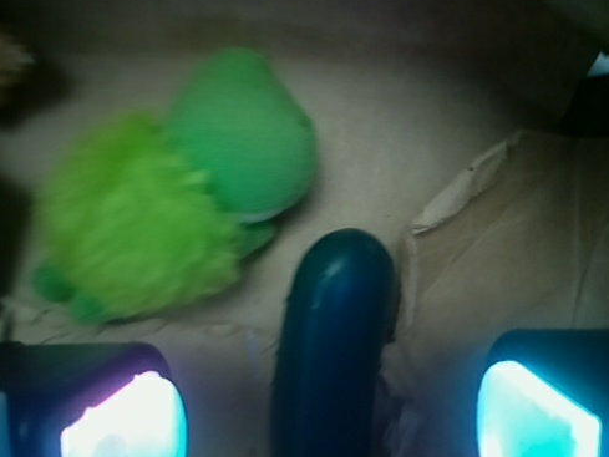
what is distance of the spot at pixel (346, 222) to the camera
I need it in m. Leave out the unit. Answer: 0.111
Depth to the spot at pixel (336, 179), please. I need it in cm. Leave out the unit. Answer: 11.1
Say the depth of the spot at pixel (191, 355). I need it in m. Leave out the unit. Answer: 0.109
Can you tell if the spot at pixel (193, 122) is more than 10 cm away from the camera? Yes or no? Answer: No
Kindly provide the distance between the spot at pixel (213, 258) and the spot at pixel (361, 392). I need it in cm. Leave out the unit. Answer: 4.4
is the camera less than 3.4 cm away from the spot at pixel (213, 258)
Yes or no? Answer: No
